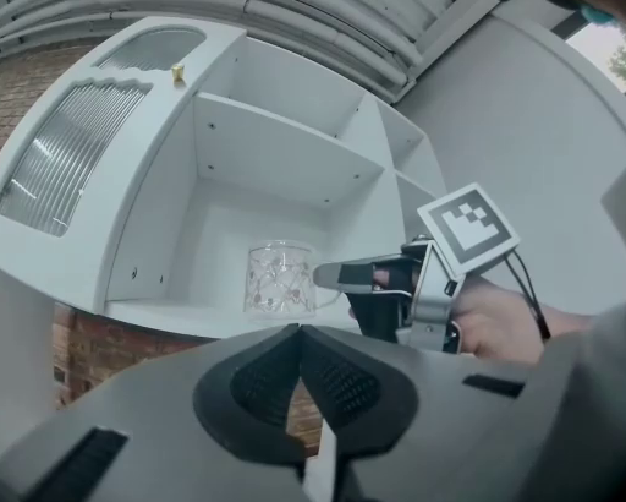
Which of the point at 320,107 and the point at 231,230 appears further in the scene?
the point at 320,107

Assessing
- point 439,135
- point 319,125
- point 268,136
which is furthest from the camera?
point 439,135

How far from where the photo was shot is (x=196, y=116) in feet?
0.763

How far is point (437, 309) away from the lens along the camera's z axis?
11.7 cm

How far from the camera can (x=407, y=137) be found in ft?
1.929

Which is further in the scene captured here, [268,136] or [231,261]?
[231,261]

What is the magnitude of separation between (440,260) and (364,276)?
6.5cm

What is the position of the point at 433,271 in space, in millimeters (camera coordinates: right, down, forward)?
(87, 16, 123)

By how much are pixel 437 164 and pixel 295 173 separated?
0.514 meters

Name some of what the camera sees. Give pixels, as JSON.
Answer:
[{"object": "cup", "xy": [280, 279]}]

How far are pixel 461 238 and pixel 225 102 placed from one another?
34.8cm

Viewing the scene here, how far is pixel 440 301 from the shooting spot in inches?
4.53

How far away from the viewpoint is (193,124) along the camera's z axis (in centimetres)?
24.3

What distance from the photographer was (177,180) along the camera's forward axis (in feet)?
0.867

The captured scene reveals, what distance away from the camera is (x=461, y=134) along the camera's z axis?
0.733 m

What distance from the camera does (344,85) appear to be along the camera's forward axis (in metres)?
0.427

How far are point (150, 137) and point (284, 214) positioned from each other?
1.208 feet

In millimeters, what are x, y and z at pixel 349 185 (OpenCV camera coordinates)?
(91, -161, 435)
